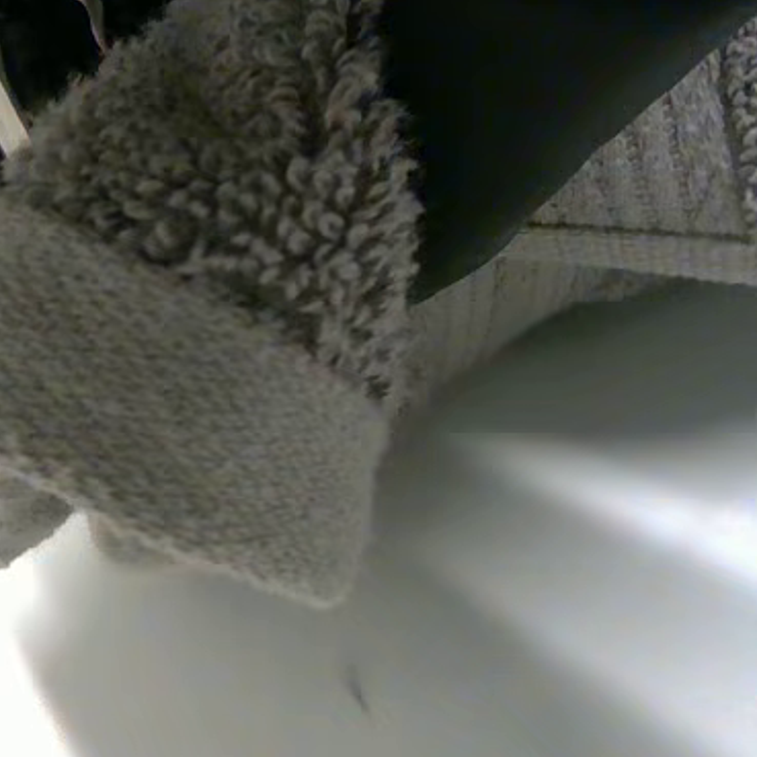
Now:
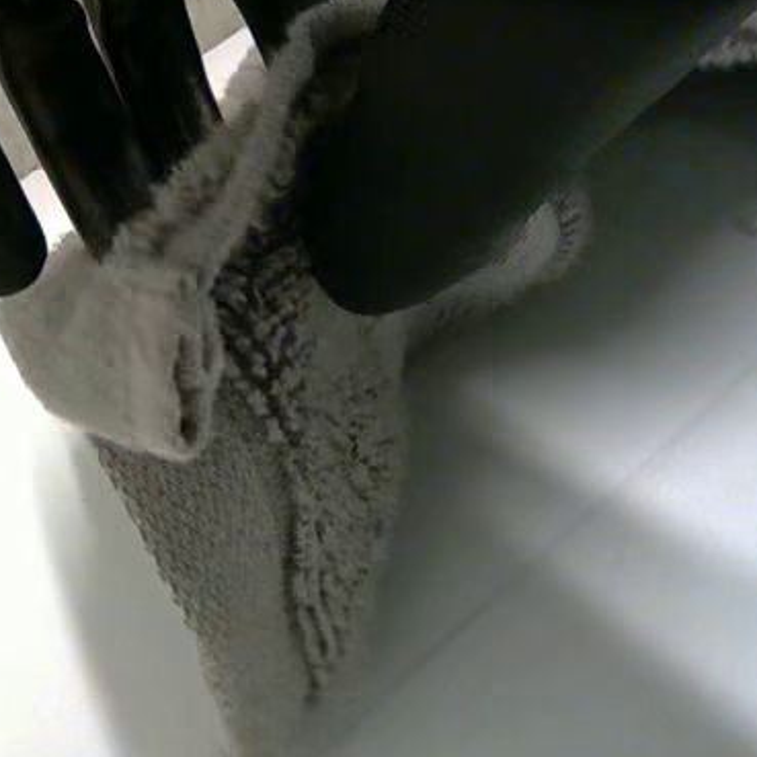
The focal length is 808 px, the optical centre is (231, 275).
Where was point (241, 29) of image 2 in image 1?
hidden
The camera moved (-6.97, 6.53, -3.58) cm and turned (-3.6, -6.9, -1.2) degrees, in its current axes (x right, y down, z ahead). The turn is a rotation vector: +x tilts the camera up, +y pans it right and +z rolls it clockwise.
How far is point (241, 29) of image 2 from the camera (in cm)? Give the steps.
In image 1: hidden, so can't triangulate
Estimated depth ≈ 65.3 cm
